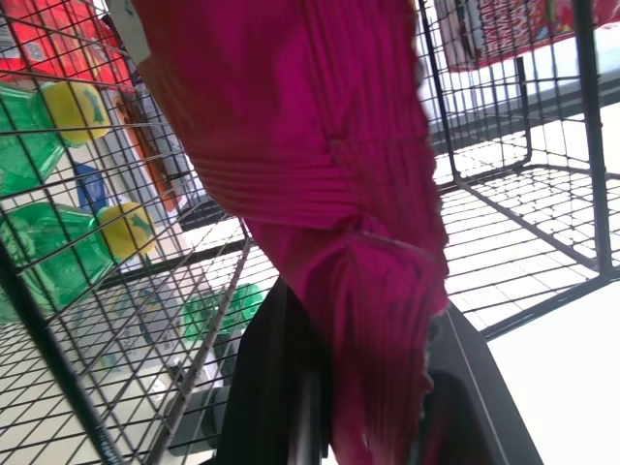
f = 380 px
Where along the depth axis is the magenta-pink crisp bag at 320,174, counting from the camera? Roughly 2.4 inches.
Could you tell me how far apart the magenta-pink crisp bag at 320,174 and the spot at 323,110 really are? I'd say 0.4 inches.
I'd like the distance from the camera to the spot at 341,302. 2.5 inches or so.
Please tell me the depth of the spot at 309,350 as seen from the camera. 2.6 inches, roughly.
